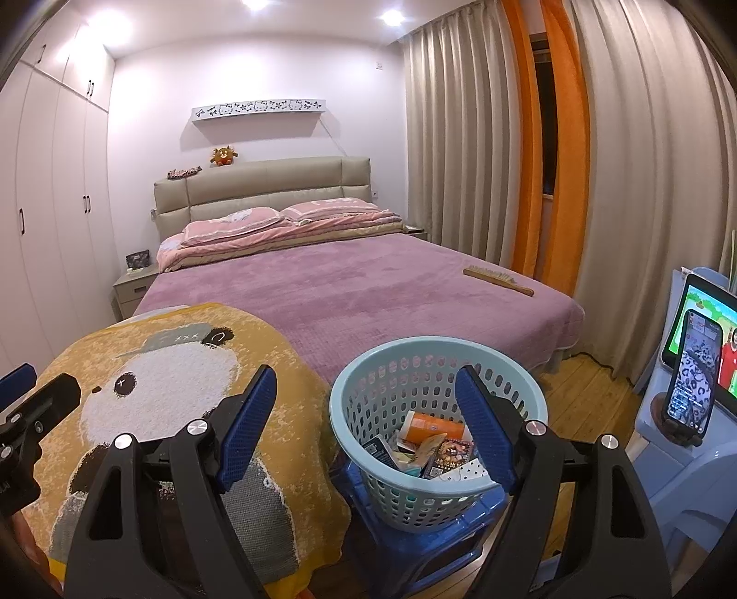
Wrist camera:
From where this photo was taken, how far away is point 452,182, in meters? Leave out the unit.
2.10
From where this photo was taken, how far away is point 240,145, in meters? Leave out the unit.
1.96
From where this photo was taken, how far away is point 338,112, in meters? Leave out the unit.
2.21
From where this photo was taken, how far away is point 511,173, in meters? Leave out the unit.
1.57
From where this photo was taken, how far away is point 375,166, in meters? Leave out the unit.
2.56
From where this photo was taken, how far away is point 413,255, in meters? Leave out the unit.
1.46
